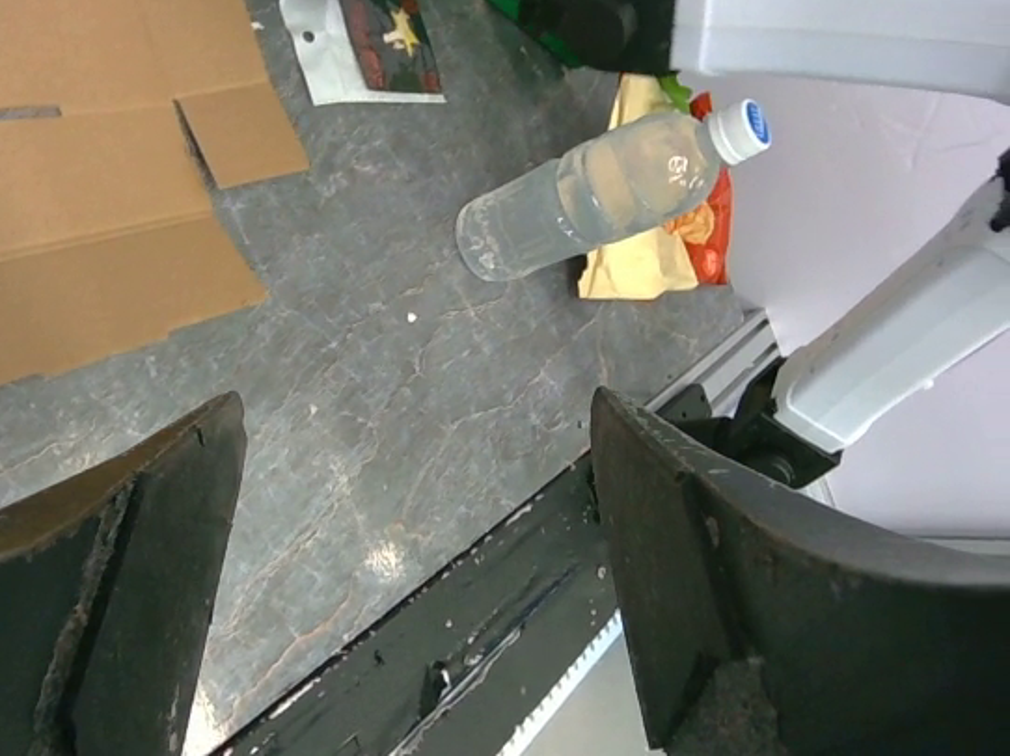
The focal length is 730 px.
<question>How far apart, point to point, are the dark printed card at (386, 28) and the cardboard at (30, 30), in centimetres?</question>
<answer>23.9</answer>
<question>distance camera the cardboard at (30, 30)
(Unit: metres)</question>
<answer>0.348</answer>
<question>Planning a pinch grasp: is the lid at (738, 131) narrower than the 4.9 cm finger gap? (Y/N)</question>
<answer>Y.</answer>
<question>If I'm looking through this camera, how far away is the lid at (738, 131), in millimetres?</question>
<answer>383</answer>
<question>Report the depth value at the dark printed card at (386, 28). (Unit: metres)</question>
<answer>0.511</answer>
